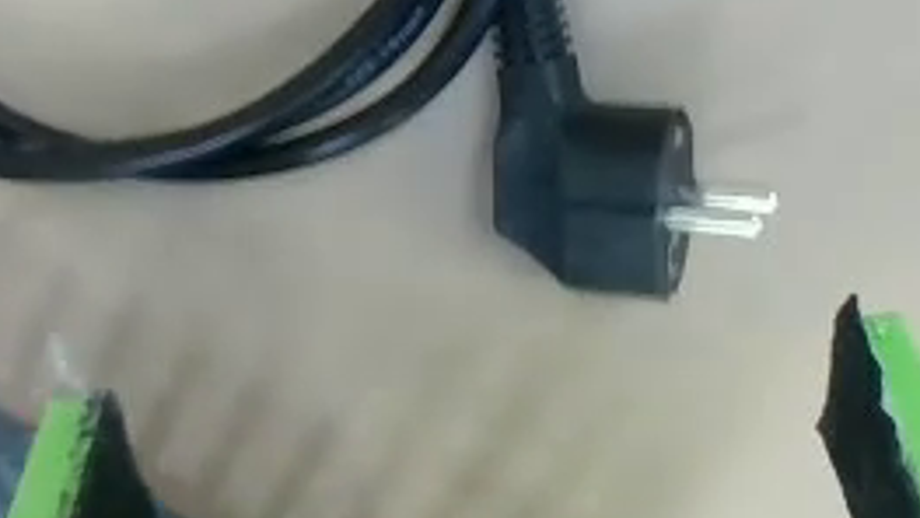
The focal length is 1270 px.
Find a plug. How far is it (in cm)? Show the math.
Position in the image: (596, 194)
Edge pixels: (505, 236), (641, 105)
Size in the image = √((641 − 505)² + (236 − 105)²) = 189 px
Actual size ≈ 3.6 cm
Distance = focal length × actual size / size in the image = 1270 × 3.6 / 189 = 24.2 cm
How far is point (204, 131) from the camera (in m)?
0.239
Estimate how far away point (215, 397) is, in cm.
27.7
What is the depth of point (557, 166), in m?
0.235
